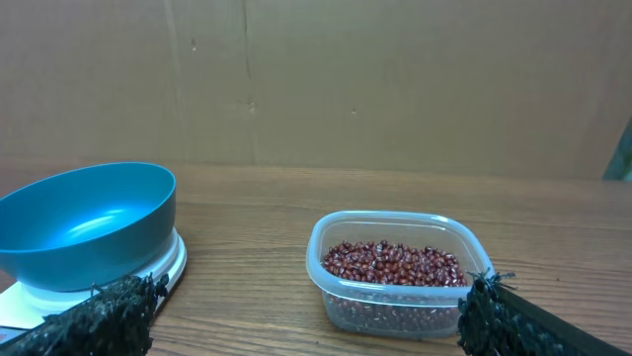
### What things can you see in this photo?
There is a teal bowl resting on a white object, a clear plastic container of reddish-brown beans, a wooden table and two dark gripper fingers.

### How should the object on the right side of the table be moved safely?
Hold it firmly by its sides and keep it level so that nothing spills out of the open top.

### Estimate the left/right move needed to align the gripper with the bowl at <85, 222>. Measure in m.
0.270 m to the left

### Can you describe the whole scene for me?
A wooden tabletop stands in front of a plain beige background. On the left, a teal bowl sits on something white, and to the right of centre is an open clear container partly filled with small reddish-brown beans. Dark, rough-looking gripper fingers reach in from the lower edges.

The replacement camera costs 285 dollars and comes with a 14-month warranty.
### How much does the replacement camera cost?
The replacement camera costs 285 dollars.

